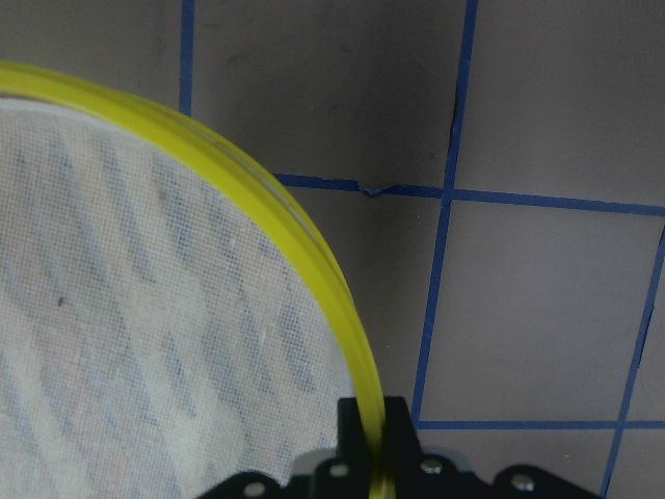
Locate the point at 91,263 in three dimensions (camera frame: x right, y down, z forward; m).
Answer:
(-0.084, 0.006, 0.163)

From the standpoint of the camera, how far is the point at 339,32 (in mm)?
406

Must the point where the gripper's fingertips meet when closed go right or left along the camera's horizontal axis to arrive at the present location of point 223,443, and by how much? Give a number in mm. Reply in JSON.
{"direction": "left", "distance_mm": 53}

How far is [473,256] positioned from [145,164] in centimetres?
37.1

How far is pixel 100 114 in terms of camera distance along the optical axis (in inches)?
4.61

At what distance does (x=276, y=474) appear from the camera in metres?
0.17

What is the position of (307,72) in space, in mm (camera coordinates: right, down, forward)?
(-27, -148, 409)

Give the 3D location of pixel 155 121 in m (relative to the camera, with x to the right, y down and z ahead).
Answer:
(-0.045, -0.031, 0.119)

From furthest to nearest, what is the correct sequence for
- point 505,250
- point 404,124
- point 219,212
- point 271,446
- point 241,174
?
point 505,250 → point 404,124 → point 271,446 → point 219,212 → point 241,174

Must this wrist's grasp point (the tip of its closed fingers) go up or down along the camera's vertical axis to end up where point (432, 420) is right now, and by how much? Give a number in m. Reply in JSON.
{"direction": "down", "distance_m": 0.121}

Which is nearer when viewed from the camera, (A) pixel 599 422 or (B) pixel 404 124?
(B) pixel 404 124

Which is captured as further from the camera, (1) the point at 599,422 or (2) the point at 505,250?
(1) the point at 599,422

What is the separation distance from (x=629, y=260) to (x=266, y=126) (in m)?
0.39

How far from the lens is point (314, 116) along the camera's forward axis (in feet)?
1.37

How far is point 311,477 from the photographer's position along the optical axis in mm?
113

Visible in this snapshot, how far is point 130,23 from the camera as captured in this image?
38.2 centimetres

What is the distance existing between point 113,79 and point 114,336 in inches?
11.60

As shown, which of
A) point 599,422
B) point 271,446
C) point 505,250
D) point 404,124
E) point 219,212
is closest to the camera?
point 219,212

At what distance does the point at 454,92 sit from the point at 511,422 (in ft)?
1.14

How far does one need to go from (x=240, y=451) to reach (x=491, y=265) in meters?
0.35

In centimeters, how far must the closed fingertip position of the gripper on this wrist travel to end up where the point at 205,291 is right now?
7.2

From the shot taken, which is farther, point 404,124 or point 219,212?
point 404,124

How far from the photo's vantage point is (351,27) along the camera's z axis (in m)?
0.41

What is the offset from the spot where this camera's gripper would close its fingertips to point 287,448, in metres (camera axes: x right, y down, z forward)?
(-0.029, 0.012, 0.011)

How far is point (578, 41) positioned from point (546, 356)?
1.014 ft

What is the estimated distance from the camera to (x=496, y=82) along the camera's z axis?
434 millimetres

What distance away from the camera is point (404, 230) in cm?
45.1
